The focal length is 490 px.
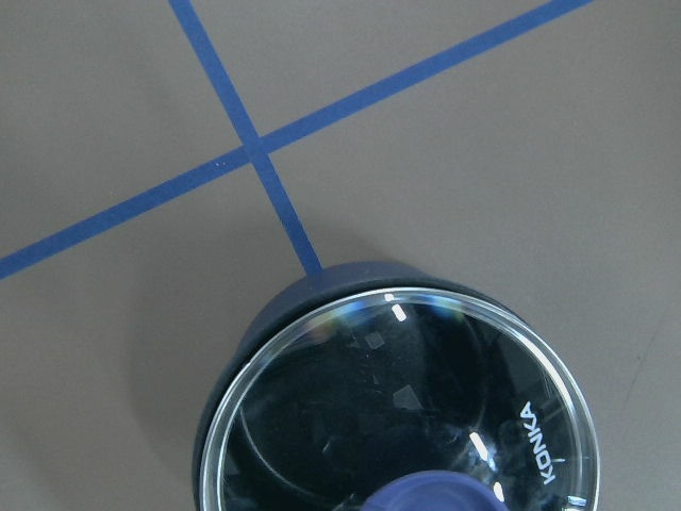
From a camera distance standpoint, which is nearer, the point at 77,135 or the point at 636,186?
the point at 77,135

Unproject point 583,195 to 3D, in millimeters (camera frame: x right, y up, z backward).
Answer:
(147, 38, -298)

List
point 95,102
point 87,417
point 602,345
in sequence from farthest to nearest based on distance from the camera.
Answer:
1. point 602,345
2. point 87,417
3. point 95,102

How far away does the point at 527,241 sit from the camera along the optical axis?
299 mm

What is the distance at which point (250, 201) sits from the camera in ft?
0.912

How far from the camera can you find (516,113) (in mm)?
287

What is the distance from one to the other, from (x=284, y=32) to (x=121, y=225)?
0.138 metres

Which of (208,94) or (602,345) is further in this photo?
(602,345)

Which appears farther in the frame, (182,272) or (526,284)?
(526,284)

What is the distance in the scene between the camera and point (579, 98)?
0.289 metres

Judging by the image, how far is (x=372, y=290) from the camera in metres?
0.205

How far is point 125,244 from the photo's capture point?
27.4 centimetres

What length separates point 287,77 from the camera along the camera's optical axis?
271 millimetres

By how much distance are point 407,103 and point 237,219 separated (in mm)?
116

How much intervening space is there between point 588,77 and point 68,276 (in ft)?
1.043

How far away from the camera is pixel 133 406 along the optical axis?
28.7cm

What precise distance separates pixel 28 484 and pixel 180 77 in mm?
250

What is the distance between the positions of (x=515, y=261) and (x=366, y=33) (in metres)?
0.158

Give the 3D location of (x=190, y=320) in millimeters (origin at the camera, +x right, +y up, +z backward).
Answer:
(-86, -36, -283)

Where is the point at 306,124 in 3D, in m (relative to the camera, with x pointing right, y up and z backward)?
(-0.019, 0.075, -0.275)

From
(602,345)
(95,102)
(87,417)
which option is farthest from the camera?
(602,345)

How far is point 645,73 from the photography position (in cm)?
29.1

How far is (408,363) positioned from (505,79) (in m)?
0.172
